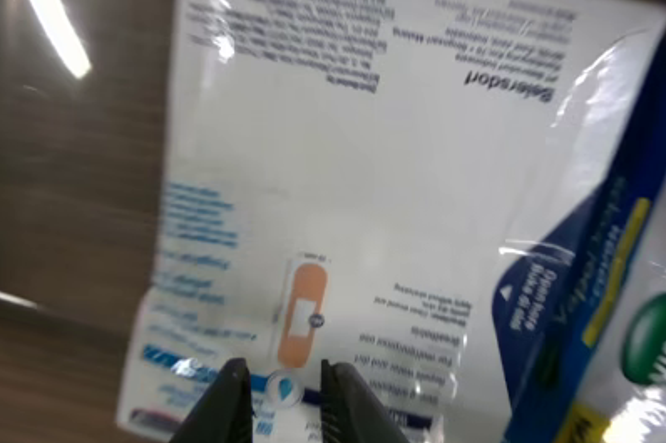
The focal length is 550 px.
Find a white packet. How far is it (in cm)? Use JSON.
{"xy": [407, 86], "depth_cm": 9.6}
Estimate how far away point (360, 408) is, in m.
0.072
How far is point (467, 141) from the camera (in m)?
0.097
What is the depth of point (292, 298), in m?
0.110
